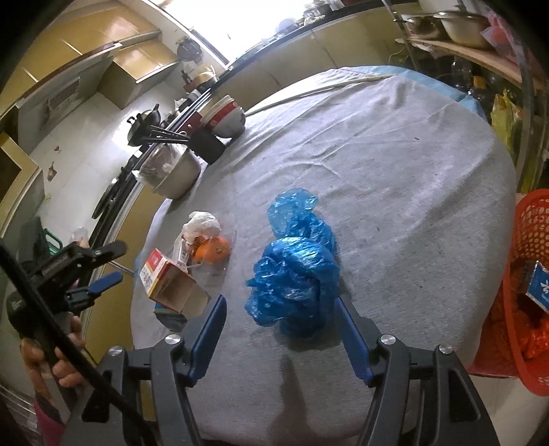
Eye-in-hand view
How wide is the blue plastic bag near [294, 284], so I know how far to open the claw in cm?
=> 5.9 cm
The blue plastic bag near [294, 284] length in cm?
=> 10.3 cm
